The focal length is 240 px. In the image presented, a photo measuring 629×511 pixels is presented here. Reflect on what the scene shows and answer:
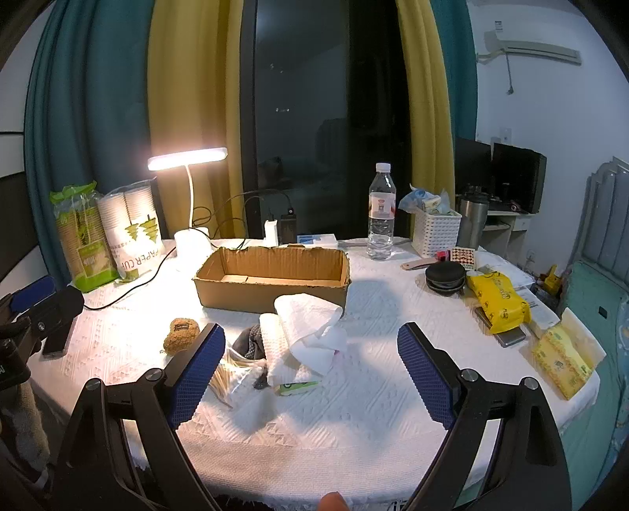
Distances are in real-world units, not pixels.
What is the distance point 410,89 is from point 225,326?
1.12 meters

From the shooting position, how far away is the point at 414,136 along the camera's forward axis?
907 mm

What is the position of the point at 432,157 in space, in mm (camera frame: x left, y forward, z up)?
(-551, 932, 452)

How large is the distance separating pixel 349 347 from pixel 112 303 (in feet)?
1.59

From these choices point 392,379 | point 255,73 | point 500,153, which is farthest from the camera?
point 500,153

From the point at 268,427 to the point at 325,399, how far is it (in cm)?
7.5

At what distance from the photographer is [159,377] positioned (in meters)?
0.07

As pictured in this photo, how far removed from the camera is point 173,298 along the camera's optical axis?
428 millimetres

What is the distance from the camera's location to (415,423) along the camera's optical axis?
0.685 feet

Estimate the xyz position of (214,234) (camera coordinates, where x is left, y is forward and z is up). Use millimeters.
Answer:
(328, 780, 80)

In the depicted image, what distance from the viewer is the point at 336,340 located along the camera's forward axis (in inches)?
10.67

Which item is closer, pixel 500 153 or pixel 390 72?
pixel 390 72

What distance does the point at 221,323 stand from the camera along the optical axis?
37.6cm

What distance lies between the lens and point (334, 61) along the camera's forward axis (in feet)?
2.72

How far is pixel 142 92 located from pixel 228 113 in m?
0.32

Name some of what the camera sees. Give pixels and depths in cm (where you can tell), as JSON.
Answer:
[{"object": "box", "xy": [271, 281]}, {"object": "pouch", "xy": [179, 334], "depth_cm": 30.0}, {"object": "water bottle", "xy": [380, 218]}, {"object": "white towels", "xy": [302, 334], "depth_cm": 25.7}]

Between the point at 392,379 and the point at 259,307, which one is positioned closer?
the point at 392,379

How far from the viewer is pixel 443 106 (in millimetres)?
830
